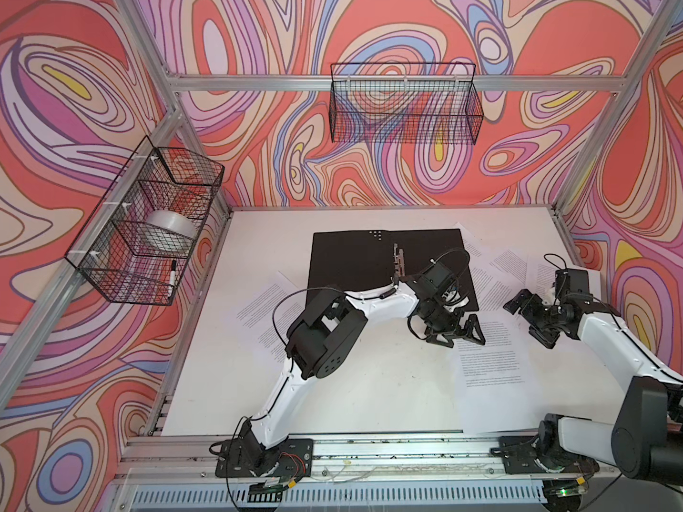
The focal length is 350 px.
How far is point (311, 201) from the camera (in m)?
1.250
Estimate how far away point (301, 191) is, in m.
1.221
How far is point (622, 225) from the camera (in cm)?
96.1
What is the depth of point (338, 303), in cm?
59.5
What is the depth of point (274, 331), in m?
0.550
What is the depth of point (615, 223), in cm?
98.9
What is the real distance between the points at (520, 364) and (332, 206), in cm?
78.4
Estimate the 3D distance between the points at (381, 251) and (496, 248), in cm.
37.0
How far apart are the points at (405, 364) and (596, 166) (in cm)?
84.3
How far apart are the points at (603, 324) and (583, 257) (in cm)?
65.8
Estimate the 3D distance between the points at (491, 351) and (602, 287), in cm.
42.0
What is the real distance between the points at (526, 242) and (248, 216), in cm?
95.9
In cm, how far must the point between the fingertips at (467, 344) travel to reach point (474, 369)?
6.7
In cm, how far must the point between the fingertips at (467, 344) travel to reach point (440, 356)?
7.7
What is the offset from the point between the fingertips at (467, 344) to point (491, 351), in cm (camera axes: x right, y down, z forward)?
7.1, 2.9, 3.2
